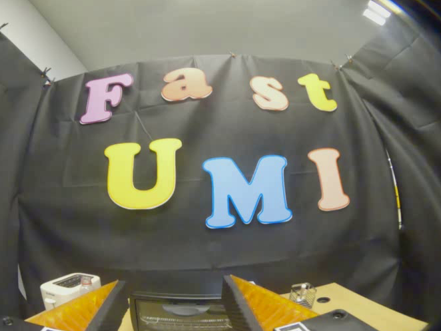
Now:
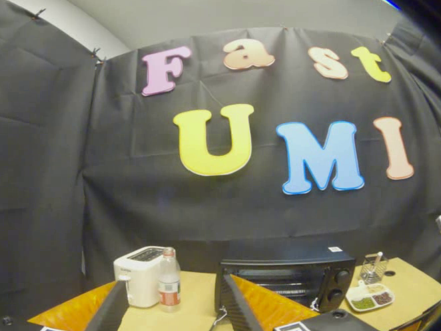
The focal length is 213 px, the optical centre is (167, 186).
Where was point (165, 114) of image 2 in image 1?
[98, 145]
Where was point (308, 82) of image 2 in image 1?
[244, 115]
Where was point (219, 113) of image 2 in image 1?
[148, 147]
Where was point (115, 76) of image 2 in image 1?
[58, 101]
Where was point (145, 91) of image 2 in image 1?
[83, 119]
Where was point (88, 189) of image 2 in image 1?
[22, 214]
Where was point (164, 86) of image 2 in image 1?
[101, 115]
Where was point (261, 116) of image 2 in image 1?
[190, 151]
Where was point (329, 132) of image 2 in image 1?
[257, 166]
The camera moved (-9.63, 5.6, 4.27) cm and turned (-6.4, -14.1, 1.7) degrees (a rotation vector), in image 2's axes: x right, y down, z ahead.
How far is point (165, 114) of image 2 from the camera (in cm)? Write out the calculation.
Same point in image 1: (98, 145)
Lens distortion: too large to triangulate
Estimated depth ≈ 101.4 cm
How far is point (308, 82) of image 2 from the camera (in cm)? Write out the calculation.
Same point in image 1: (244, 115)
Lens distortion: too large to triangulate
Estimated depth ≈ 74.7 cm
